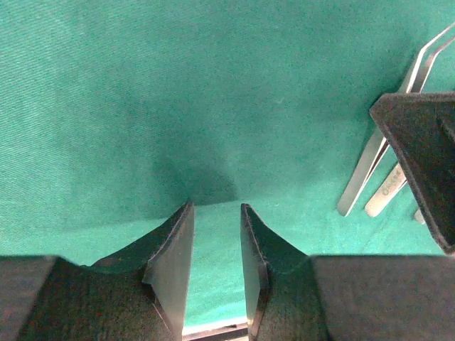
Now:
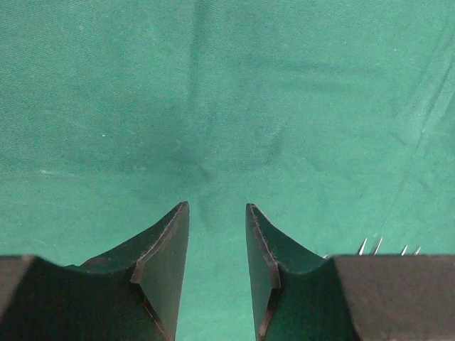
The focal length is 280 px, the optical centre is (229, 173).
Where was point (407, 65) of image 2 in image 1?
out of view
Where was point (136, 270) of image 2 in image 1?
on the gripper
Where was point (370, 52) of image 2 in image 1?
out of view
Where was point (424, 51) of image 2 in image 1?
out of view
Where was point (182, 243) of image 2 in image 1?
on the gripper
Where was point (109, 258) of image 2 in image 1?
on the gripper
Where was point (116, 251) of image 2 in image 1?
on the gripper
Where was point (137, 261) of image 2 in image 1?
on the gripper
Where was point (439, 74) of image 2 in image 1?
out of view
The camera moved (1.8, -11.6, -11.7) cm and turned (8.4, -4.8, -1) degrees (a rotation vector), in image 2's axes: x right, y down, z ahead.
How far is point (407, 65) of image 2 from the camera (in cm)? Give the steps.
Same point in image 1: out of view, so can't triangulate
Depth ≈ 18.2 cm
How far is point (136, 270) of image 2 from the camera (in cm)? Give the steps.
Same point in image 1: it moves with the camera, so can't triangulate
Depth ≈ 6.7 cm
